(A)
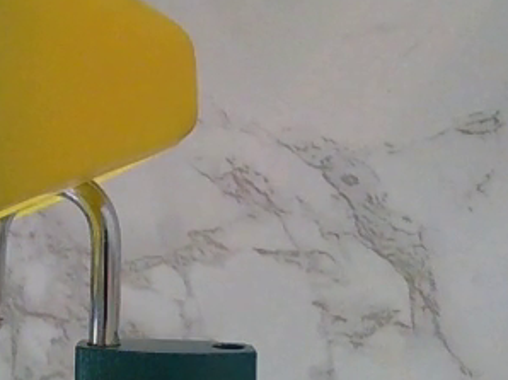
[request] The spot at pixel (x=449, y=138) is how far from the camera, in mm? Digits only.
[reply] 230
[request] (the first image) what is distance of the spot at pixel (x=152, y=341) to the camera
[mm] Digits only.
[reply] 99
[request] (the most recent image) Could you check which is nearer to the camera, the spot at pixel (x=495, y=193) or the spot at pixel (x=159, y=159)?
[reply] spot at pixel (x=495, y=193)
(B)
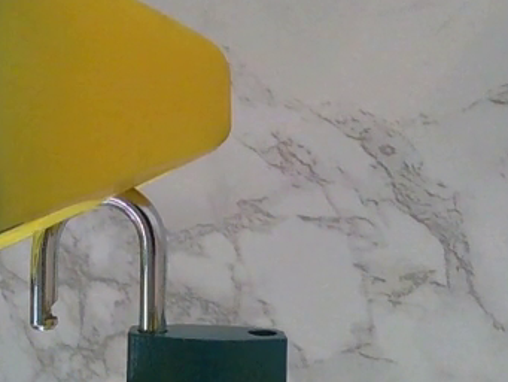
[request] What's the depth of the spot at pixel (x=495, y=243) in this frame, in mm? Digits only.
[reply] 202
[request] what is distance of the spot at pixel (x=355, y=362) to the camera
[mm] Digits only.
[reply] 215
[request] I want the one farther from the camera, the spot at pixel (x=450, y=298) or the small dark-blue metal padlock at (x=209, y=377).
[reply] spot at pixel (x=450, y=298)
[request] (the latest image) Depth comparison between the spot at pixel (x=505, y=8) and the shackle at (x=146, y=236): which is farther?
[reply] spot at pixel (x=505, y=8)
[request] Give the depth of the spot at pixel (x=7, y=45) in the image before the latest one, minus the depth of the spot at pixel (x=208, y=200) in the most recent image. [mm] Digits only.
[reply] -183
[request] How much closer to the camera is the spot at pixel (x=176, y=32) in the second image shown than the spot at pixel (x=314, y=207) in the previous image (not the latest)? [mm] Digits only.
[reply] 163
